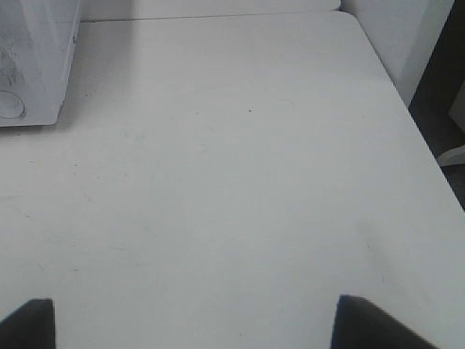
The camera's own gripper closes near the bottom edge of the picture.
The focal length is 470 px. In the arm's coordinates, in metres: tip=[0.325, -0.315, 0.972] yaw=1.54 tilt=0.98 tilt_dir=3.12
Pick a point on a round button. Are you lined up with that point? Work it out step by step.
Round button: at (6, 104)
Spot straight below the gripper: below the picture
Offset right in the picture ≈ -0.189 m
Offset up in the picture ≈ 0.328 m
Picture right, in the arm's axes = (cos(yaw), sin(yaw)) = (cos(1.54), sin(1.54)) = (0.031, 1.000)
Picture up, in the arm's axes = (-sin(yaw), cos(yaw)) = (-1.000, 0.031)
Move = offset right × picture right + offset up × picture up = -0.189 × (0.031, 1.000) + 0.328 × (-1.000, 0.031) = (-0.334, -0.179) m
Target = tip + move = (0.325, -0.315) + (-0.334, -0.179) = (-0.009, -0.494) m
Distance to move = √((-0.334)² + (-0.179)²) = 0.379 m
Lined up (within 0.02 m)? 0.379 ≥ 0.02, so no
